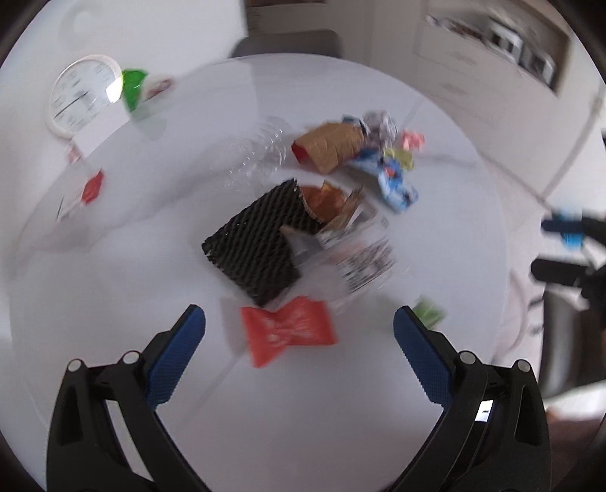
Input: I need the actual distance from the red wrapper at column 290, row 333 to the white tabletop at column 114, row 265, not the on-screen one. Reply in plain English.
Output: It comes to 251 millimetres.
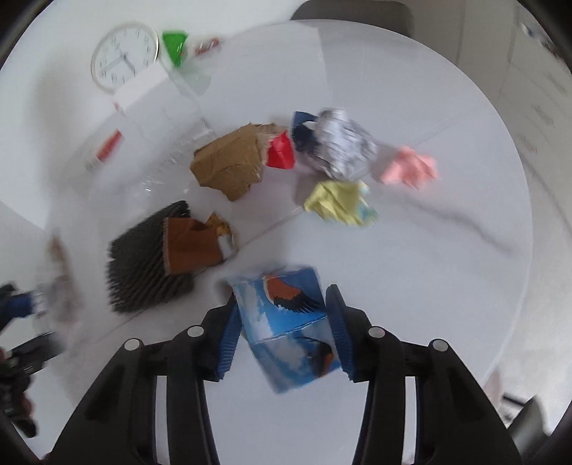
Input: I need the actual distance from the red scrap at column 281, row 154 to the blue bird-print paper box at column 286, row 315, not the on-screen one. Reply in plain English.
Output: It comes to 148 millimetres.
